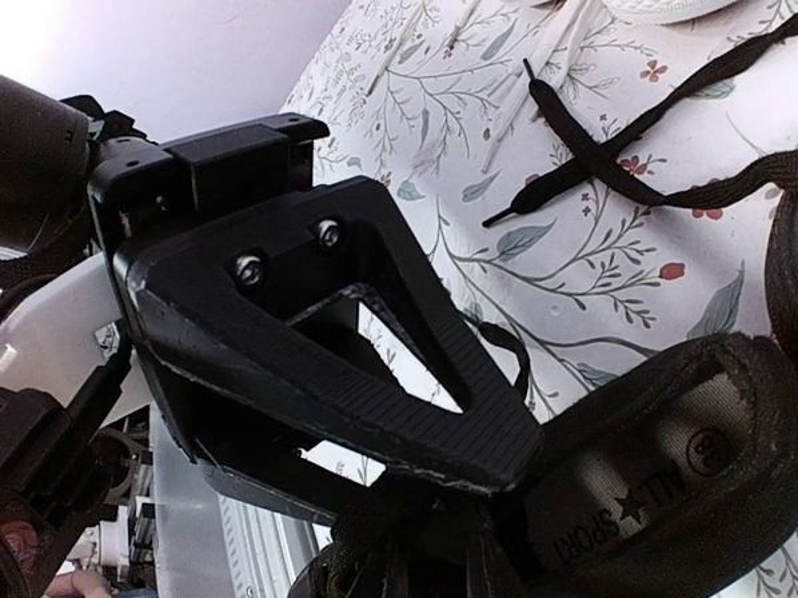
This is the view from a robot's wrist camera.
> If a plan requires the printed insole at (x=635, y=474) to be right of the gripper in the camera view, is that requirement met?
yes
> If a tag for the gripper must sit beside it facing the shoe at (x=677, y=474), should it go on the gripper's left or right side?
right
